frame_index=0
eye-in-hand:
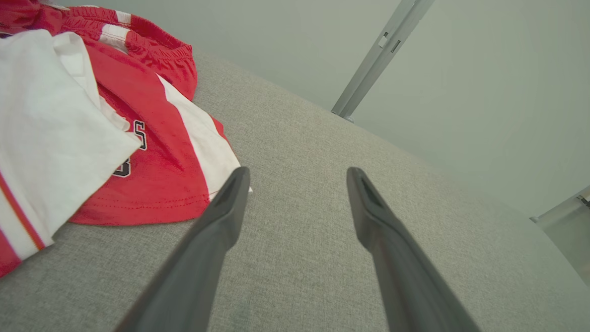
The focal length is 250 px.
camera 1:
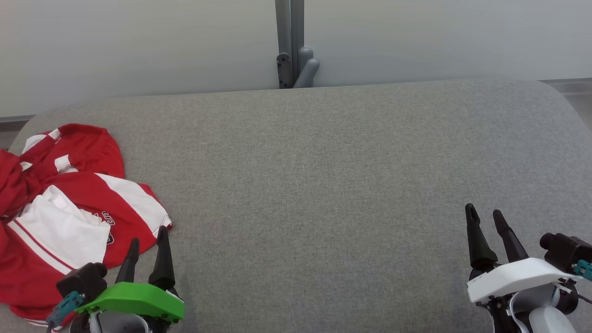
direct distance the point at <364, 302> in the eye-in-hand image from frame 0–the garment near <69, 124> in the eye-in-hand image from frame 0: 10.1 inches
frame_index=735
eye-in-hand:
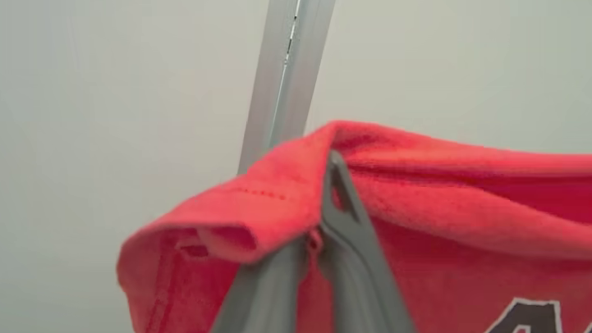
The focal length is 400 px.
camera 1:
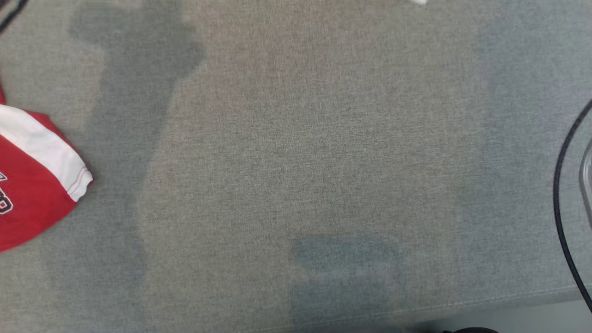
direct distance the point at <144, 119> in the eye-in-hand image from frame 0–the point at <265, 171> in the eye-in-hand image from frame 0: 4.7 inches
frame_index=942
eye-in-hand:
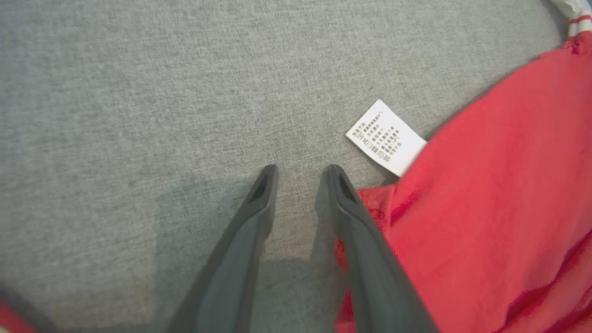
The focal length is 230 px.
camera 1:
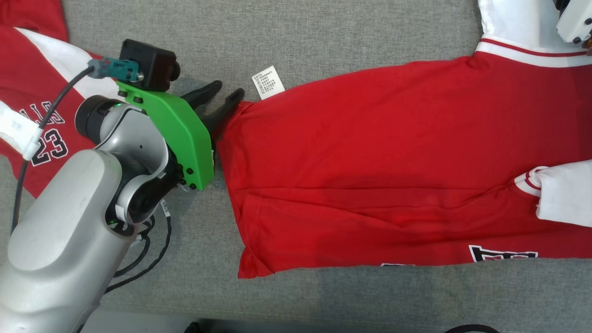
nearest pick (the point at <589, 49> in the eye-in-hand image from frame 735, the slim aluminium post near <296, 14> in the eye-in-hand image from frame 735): the slim aluminium post near <296, 14> in the eye-in-hand image from frame 735
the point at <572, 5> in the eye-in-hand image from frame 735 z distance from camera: 20.7 inches
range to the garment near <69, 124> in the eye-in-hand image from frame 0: 6.1 inches
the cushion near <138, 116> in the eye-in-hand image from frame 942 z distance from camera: 3.3 inches
